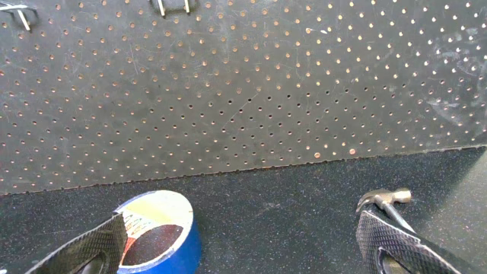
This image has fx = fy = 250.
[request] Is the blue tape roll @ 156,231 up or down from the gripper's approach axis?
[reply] Down.
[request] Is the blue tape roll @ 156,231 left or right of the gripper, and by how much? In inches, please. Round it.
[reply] Left: 4 in.
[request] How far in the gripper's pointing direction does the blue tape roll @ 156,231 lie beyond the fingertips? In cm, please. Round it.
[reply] 12 cm.
